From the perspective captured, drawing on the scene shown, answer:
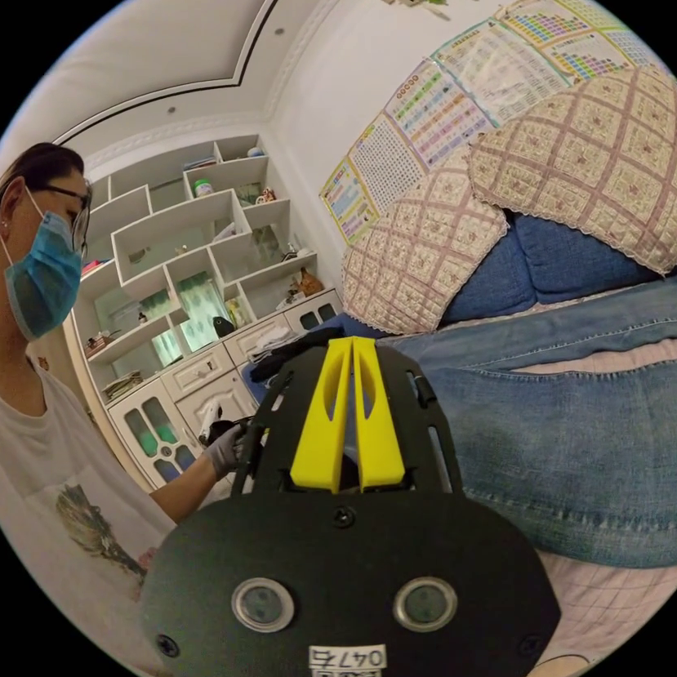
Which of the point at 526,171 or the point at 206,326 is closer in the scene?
the point at 526,171

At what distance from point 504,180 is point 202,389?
100.96 inches

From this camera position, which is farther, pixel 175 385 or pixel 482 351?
pixel 175 385

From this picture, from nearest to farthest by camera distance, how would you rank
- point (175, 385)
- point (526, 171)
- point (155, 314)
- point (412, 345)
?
1. point (526, 171)
2. point (412, 345)
3. point (175, 385)
4. point (155, 314)

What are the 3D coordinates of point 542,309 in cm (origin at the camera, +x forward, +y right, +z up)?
(63.9, 75.5, 11.1)

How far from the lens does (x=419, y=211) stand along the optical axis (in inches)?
41.84

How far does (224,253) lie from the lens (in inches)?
92.85

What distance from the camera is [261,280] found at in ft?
8.077

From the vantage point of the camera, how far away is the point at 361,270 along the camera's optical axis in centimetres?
159.1

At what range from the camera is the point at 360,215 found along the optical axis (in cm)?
205.5

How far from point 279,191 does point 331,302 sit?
1.622 m

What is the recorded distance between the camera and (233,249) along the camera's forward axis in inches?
94.23

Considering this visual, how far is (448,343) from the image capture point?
0.843 meters

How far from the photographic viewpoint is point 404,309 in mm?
1217

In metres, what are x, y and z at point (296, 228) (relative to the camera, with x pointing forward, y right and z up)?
(2.613, -0.527, 1.335)

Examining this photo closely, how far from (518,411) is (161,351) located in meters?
3.031

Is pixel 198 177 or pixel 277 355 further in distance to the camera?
pixel 198 177

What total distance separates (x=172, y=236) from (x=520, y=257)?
3.327m

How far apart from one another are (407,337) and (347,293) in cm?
72.1

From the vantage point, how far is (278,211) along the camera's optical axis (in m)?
2.613

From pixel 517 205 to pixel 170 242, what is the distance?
334.7 centimetres

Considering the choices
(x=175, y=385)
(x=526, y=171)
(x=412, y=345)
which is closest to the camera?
(x=526, y=171)

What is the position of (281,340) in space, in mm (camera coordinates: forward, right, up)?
(1767, -446, -12)
